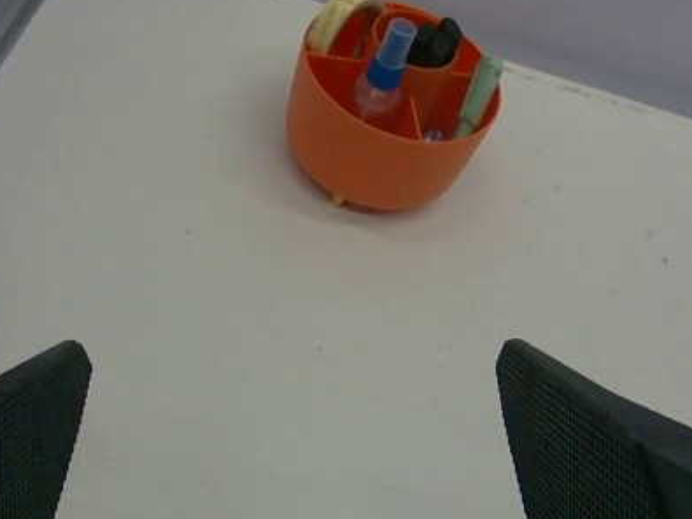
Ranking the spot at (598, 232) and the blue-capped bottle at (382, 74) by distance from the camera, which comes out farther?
The spot at (598, 232)
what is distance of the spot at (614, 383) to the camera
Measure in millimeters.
Around 498 millimetres
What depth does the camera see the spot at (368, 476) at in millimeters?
Around 410 millimetres
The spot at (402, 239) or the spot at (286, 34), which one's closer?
The spot at (402, 239)
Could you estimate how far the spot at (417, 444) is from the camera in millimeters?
Around 431 millimetres
